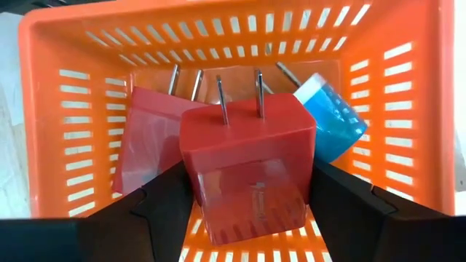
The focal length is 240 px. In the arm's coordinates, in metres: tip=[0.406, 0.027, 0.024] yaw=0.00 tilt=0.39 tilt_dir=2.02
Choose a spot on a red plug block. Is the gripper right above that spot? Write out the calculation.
Red plug block: pixel (247, 167)
Going straight down, the gripper lands at: (255, 171)
Gap right in the image ≈ 0.000 m
Gap up in the image ≈ 0.006 m
Image right, in the arm's axes = (cos(yaw), sin(yaw)) = (cos(0.00), sin(0.00)) = (1.000, 0.000)
Image up, in the arm's axes = (-sin(yaw), cos(yaw)) = (0.000, 1.000)
Move = gap right × image right + gap up × image up = 0.000 × (1.000, 0.000) + 0.006 × (0.000, 1.000) = (0.000, 0.006) m
Target = tip + move = (0.406, 0.027) + (0.000, 0.006) = (0.406, 0.033) m
Distance to move = √(0.000² + 0.006²) = 0.006 m
Lined up (within 0.02 m)? 0.006 < 0.02, so yes
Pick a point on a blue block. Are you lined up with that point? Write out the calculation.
Blue block: pixel (331, 120)
Going straight down, the gripper lands at: (255, 171)
Gap right in the image ≈ 0.033 m
Gap up in the image ≈ 0.023 m
Image right, in the arm's axes = (cos(yaw), sin(yaw)) = (cos(0.00), sin(0.00)) = (1.000, 0.000)
Image up, in the arm's axes = (-sin(yaw), cos(yaw)) = (0.000, 1.000)
Move = gap right × image right + gap up × image up = 0.033 × (1.000, 0.000) + 0.023 × (0.000, 1.000) = (0.033, 0.023) m
Target = tip + move = (0.406, 0.027) + (0.033, 0.023) = (0.439, 0.050) m
Distance to move = √(0.033² + 0.023²) = 0.040 m
Lined up (within 0.02 m)? 0.040 ≥ 0.02, so no
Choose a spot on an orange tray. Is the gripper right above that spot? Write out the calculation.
Orange tray: pixel (219, 22)
Going straight down, the gripper lands at: (255, 171)
Gap right in the image ≈ -0.013 m
Gap up in the image ≈ 0.062 m
Image right, in the arm's axes = (cos(yaw), sin(yaw)) = (cos(0.00), sin(0.00)) = (1.000, 0.000)
Image up, in the arm's axes = (-sin(yaw), cos(yaw)) = (0.000, 1.000)
Move = gap right × image right + gap up × image up = -0.013 × (1.000, 0.000) + 0.062 × (0.000, 1.000) = (-0.013, 0.062) m
Target = tip + move = (0.406, 0.027) + (-0.013, 0.062) = (0.393, 0.089) m
Distance to move = √((-0.013)² + 0.062²) = 0.063 m
Lined up (within 0.02 m)? 0.063 ≥ 0.02, so no
